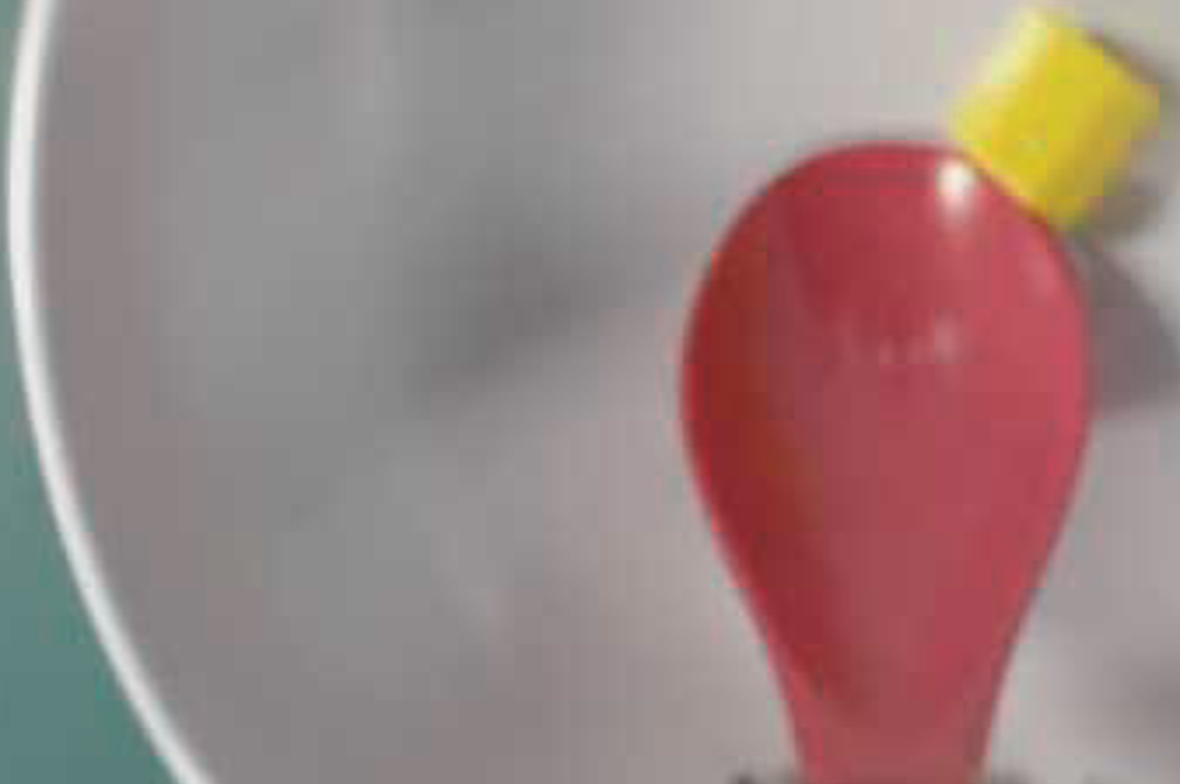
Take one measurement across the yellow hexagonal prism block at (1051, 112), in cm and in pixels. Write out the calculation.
Physical size ~ 1.8 cm
Edges: (982, 63), (1136, 173)
Size in pixels = sqrt((1136 - 982)**2 + (173 - 63)**2) = 189 px
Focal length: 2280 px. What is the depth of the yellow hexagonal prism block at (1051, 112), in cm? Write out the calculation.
Depth = focal length * physical size / size in pixels = 2280 * 1.8 / 189 = 21.7 cm
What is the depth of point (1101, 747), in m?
0.218
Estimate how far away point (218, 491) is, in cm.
19.6
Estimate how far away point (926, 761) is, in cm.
16.8
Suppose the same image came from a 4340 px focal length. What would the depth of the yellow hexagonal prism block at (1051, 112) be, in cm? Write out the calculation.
Depth = focal length * physical size / size in pixels = 4340 * 1.8 / 189 = 41.3 cm
